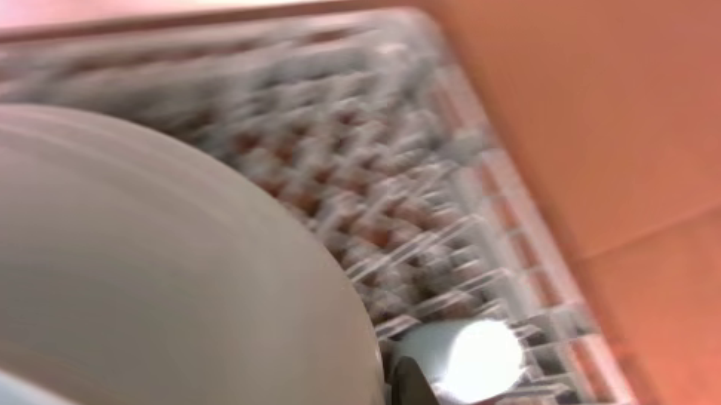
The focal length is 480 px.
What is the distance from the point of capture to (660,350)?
0.52 metres

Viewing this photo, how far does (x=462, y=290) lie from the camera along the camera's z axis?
0.46m

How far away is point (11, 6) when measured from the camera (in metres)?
0.36

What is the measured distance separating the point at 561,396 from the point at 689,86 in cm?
31.0

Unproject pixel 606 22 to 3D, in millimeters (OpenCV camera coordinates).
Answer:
(245, -179, 474)

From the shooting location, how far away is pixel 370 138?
19.00 inches

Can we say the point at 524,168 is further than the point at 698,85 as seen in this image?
Yes

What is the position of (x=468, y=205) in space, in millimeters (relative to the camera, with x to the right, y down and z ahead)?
(106, 3, 467)

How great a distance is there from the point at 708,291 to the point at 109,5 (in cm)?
59.9

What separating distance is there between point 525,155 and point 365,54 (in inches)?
9.89

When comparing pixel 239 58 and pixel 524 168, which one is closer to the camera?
pixel 239 58

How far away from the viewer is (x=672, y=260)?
0.48 meters

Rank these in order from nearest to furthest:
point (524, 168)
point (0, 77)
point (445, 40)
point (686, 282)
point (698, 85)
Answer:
point (0, 77) < point (698, 85) < point (686, 282) < point (524, 168) < point (445, 40)

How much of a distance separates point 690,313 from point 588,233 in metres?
0.13

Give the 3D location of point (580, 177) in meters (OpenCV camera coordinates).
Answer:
(0.255, -0.029, 0.545)

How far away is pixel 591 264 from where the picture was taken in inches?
22.21

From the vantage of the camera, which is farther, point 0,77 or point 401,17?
point 401,17

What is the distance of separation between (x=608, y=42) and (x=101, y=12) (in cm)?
45.8

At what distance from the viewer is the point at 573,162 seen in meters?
0.55

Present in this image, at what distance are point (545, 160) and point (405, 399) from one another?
55.9 cm

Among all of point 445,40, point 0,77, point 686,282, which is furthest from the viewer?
point 445,40

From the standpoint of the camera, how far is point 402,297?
45.1cm

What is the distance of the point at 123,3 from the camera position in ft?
1.28
